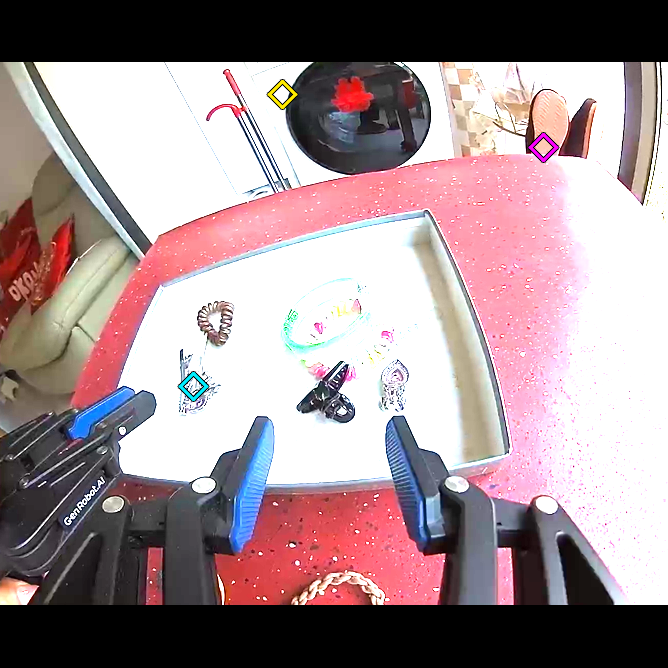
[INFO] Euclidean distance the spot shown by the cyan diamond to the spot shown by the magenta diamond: 85 cm
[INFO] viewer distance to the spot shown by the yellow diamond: 83 cm
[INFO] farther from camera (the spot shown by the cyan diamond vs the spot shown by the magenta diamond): the spot shown by the magenta diamond
